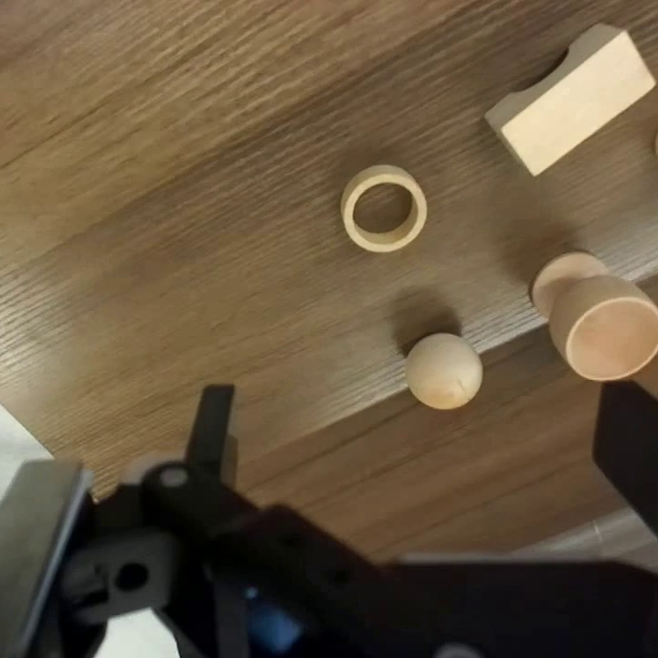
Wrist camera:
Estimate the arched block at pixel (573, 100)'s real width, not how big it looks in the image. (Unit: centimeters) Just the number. 3.3
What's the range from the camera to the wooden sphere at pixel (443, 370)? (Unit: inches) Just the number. 13.9
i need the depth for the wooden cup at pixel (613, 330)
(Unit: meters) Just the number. 0.327
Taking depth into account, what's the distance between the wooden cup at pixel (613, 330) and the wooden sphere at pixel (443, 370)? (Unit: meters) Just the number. 0.084
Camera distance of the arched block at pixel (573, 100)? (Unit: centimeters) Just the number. 28.9
